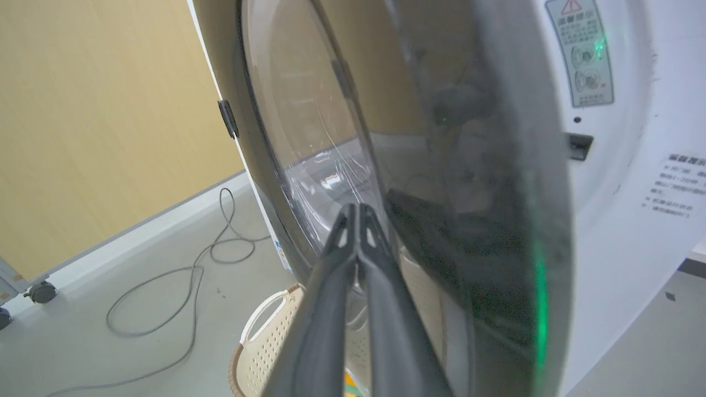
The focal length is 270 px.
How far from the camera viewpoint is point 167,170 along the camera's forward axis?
95.1 cm

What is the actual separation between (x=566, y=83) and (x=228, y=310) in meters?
0.791

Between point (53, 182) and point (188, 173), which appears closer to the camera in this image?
point (53, 182)

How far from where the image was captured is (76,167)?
0.759 metres

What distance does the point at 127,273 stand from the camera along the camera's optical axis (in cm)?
84.4

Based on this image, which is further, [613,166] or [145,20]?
[145,20]

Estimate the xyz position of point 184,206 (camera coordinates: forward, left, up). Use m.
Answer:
(1.028, 0.647, -0.033)

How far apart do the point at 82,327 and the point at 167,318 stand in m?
0.251

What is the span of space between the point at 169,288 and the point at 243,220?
314 mm

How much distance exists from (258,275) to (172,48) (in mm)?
777

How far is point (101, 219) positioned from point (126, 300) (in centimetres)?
29.0

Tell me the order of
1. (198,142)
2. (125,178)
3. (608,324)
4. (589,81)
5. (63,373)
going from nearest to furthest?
(589,81) → (608,324) → (63,373) → (125,178) → (198,142)

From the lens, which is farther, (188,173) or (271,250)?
(188,173)

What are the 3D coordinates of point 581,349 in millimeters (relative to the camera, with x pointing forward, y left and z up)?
(299, -264, -176)

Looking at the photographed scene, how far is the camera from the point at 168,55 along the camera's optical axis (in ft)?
2.780

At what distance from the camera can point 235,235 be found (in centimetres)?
93.4

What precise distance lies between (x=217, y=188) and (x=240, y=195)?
9.7cm

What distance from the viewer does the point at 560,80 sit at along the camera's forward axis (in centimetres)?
19.7

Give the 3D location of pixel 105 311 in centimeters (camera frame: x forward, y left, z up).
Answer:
(73.2, 70.1, -32.3)

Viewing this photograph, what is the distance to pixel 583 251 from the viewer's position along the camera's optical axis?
0.240 m

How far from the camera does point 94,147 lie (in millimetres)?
776

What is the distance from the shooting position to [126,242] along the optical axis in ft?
2.977

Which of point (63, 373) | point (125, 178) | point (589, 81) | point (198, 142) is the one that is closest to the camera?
point (589, 81)
